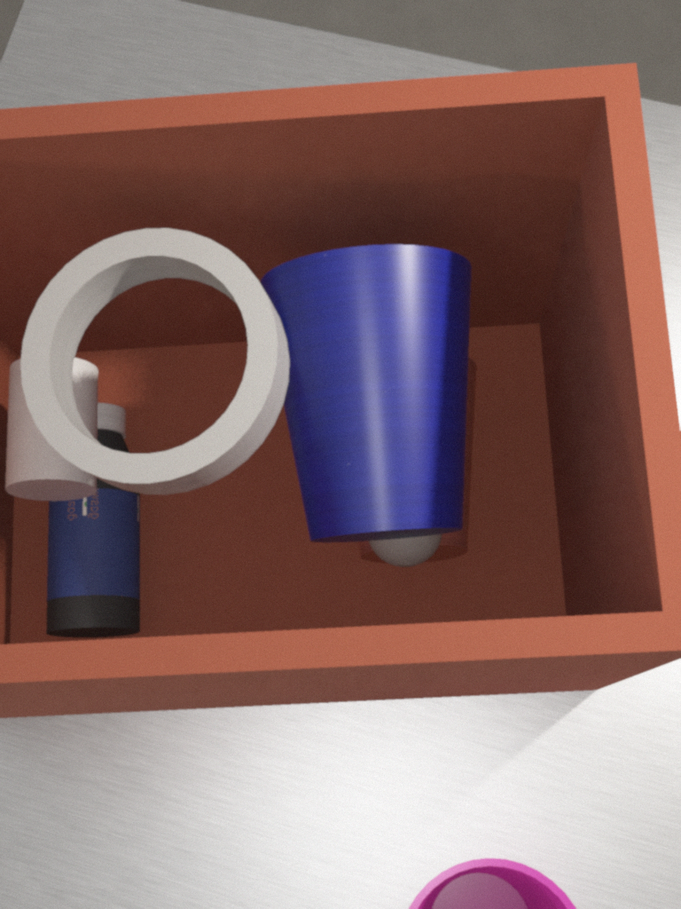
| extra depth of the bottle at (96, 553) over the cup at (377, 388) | 0.117 m. |
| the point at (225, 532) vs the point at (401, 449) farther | The point at (225, 532). |
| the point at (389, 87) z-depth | 0.407 m. |
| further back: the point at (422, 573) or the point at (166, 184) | The point at (422, 573). |
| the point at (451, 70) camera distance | 0.655 m. |
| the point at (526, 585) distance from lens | 0.577 m. |
